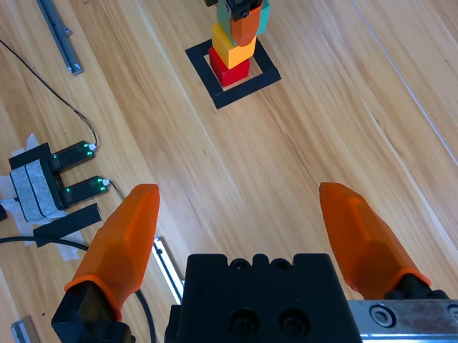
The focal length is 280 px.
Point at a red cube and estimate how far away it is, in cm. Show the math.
Location: (227, 76)
Endpoints: (210, 64), (247, 76)
Apparent span = √((247 − 210)² + (76 − 64)²) = 39 px
Real span ≈ 5.3 cm
Depth = focal length × real span ÷ apparent span = 280 × 5.3 ÷ 39 = 38.1 cm
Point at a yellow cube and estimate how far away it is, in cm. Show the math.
Location: (232, 55)
Endpoints: (212, 41), (252, 56)
Apparent span = √((252 − 212)² + (56 − 41)²) = 43 px
Real span ≈ 5.2 cm
Depth = focal length × real span ÷ apparent span = 280 × 5.2 ÷ 43 = 33.9 cm
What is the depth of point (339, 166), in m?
0.379
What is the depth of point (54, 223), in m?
0.362
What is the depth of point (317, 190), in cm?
37.4
